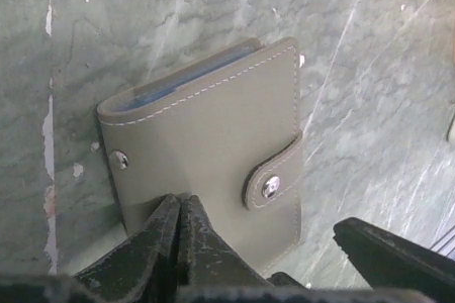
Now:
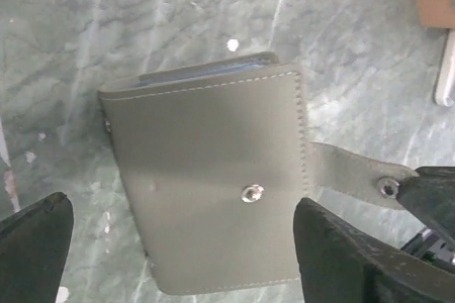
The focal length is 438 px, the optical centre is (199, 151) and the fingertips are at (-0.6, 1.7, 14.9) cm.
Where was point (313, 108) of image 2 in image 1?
[353, 137]
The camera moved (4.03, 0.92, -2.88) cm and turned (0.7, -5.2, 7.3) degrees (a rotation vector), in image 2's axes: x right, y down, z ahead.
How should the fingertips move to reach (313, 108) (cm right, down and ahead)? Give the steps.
In image 1: (353, 137)
Lens distortion: small
Without the rotation = (353, 137) rotated by (-0.7, 5.2, -7.3) degrees = (396, 119)
Shift in x = 396 - 313 = 83 px
Pixels from centre = 396 - 199 = 197 px
Depth = (focal length · move right - pixels from centre · move ahead) / shift = (438 · 4.03 - 197 · (-2.88)) / 83 = (1765.14 - (-567.36)) / 83 = 2332.5 / 83 = 28.1 cm
Right of the camera = (x - centre x) · depth / focal length = (313 - 199) · 28.1 / 438 = 7.3 cm
Down from the camera = (y - centre y) · depth / focal length = (108 - 151) · 28.1 / 438 = -2.8 cm
Offset = (right, down, depth) - fingertips = (7.3, -2.8, 28.1) - (-0.6, 1.7, 14.9) = (7.9, -4.5, 13.2) cm
If I closed now, would that point be between the fingertips? no
